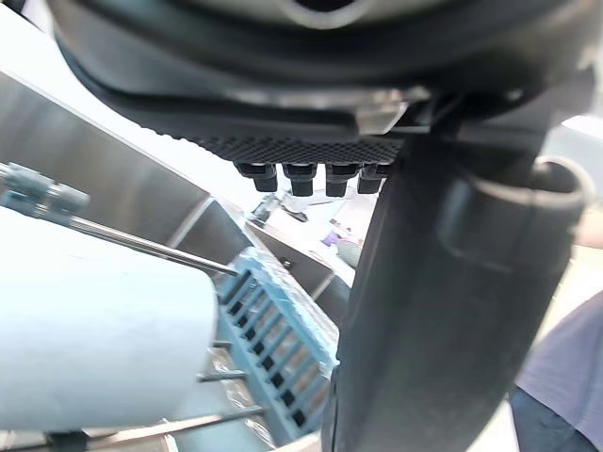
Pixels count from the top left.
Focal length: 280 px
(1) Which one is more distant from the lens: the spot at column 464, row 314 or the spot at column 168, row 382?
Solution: spot at column 168, row 382
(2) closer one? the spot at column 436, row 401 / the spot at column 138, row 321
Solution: spot at column 436, row 401
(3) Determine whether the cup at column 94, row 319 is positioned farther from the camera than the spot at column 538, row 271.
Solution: yes
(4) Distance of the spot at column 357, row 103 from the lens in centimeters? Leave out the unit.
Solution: 4.8
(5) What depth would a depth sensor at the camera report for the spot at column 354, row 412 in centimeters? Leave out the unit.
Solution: 6.5
